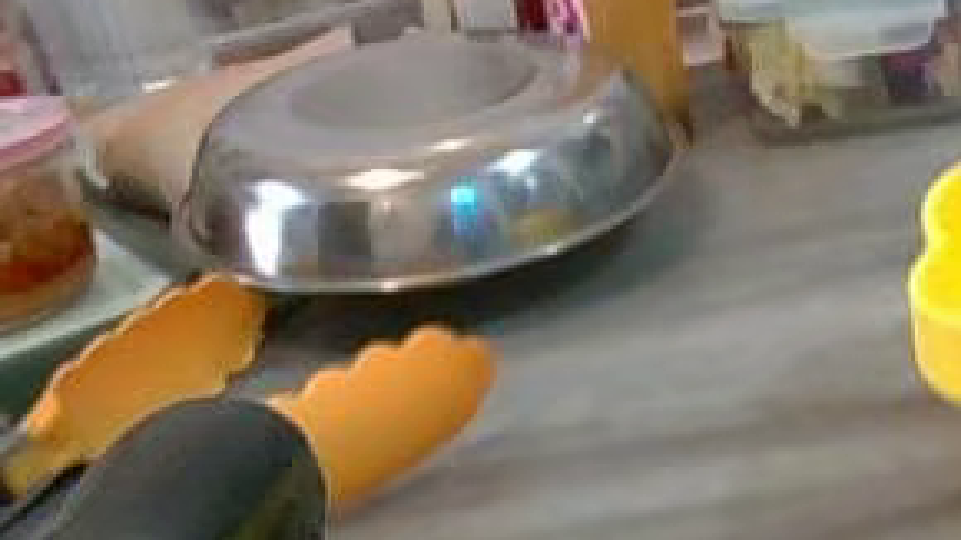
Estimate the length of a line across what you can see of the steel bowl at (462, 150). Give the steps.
Actual size ≈ 16.7 cm
Edge pixels: (176, 222), (652, 103)
Size in the image = √((652 − 176)² + (222 − 103)²) = 491 px
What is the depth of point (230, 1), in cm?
71.7
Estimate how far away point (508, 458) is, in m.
0.35
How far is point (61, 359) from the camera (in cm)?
42.0
